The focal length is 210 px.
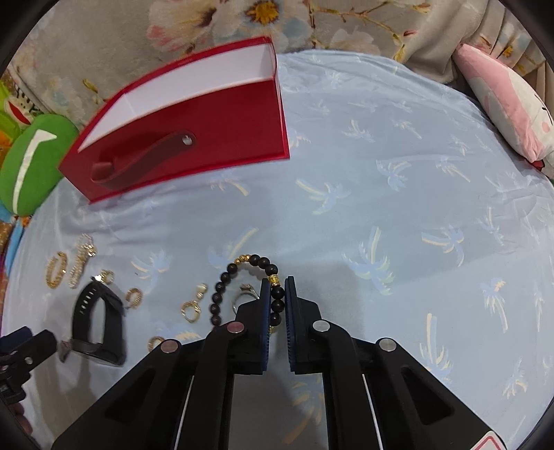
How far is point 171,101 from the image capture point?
0.347 meters

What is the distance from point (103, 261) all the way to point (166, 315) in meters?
0.119

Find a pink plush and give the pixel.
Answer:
(509, 104)

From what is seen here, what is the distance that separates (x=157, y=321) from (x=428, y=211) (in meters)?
0.253

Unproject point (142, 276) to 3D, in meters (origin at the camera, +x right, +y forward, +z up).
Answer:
(-0.123, 0.163, -0.040)

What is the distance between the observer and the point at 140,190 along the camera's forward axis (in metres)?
0.233

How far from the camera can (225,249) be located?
0.168 meters

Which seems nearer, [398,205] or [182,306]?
[182,306]

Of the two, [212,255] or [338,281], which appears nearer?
[338,281]

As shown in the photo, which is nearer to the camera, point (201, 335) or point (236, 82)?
point (201, 335)

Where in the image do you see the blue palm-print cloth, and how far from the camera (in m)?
[398, 225], 0.160 m

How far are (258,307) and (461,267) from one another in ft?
0.549

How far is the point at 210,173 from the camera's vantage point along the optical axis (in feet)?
0.737

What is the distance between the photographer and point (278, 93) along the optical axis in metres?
0.161

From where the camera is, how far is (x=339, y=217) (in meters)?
0.172

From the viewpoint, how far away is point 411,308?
0.122m

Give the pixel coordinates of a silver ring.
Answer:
[244,290]

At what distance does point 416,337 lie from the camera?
0.362ft

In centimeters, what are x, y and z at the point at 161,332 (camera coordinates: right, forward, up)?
(-8.9, 13.4, -7.6)

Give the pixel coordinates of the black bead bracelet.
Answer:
(222,287)

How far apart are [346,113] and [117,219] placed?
343 mm
